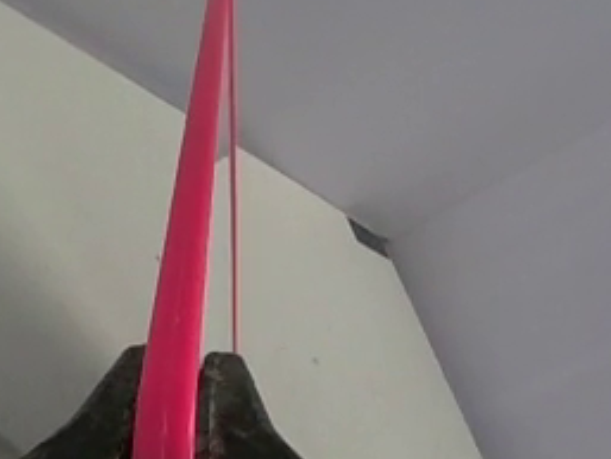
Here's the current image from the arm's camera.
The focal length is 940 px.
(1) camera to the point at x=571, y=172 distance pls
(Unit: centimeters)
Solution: 115.1
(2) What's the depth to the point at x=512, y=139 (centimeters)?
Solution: 107.7
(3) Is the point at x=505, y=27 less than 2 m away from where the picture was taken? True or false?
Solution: true
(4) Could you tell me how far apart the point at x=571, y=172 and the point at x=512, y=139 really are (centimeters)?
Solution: 11.8
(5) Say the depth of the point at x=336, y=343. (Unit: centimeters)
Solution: 80.9
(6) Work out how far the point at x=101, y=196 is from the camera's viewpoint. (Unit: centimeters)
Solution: 55.7
